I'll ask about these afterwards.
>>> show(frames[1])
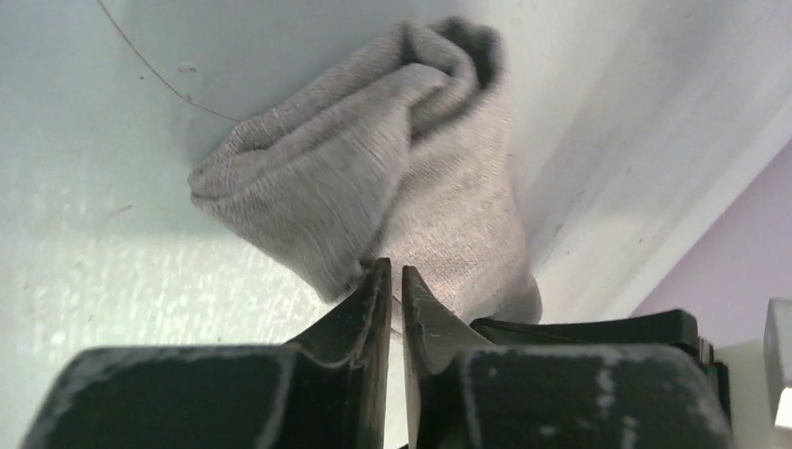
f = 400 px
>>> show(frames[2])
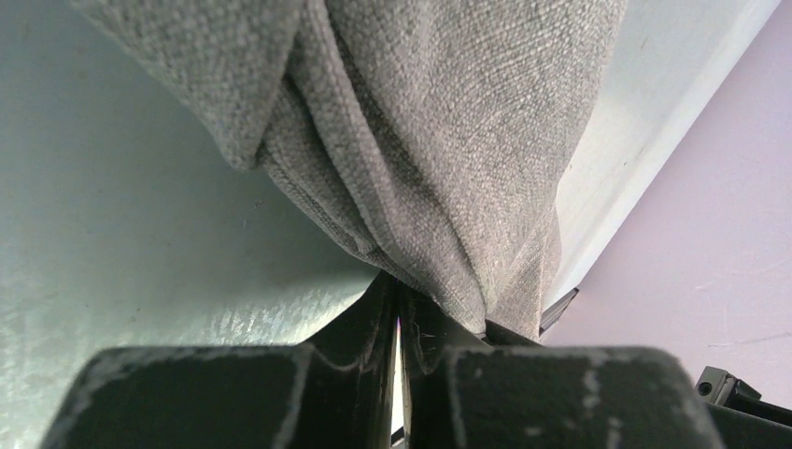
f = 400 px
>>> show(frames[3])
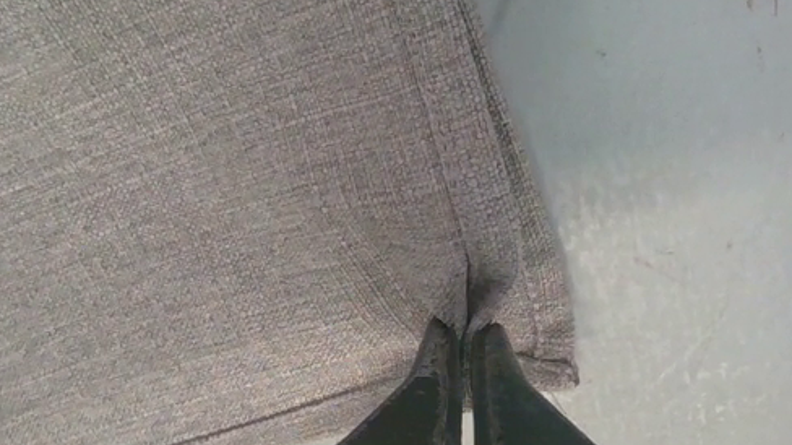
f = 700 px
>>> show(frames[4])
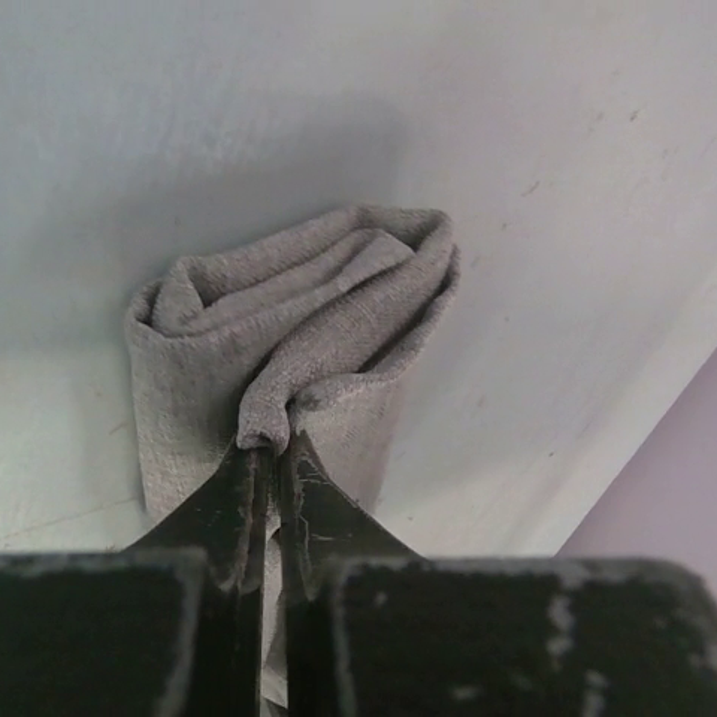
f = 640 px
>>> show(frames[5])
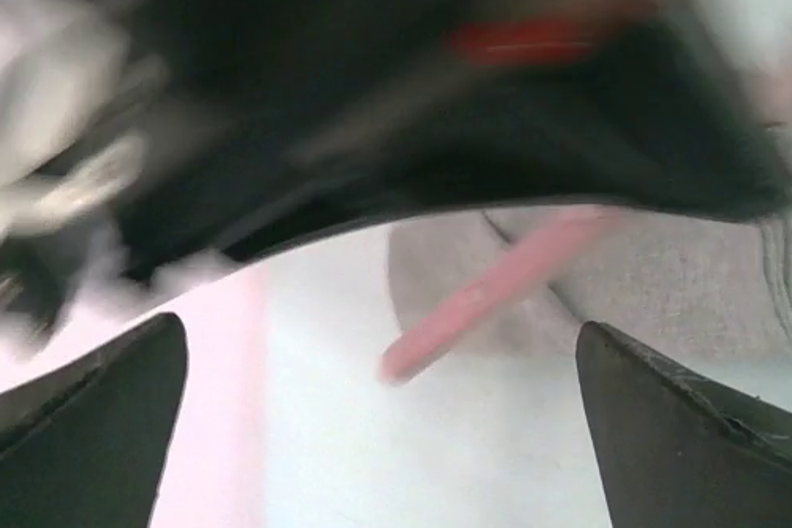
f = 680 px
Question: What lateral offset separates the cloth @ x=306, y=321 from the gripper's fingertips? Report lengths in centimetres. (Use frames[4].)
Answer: Measured sideways from the fingers, the position of the cloth @ x=306, y=321 is 0.7 cm to the right.

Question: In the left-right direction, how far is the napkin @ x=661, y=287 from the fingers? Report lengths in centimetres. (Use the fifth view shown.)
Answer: Laterally, the napkin @ x=661, y=287 lies away from the gripper tips by 11.6 cm to the right.

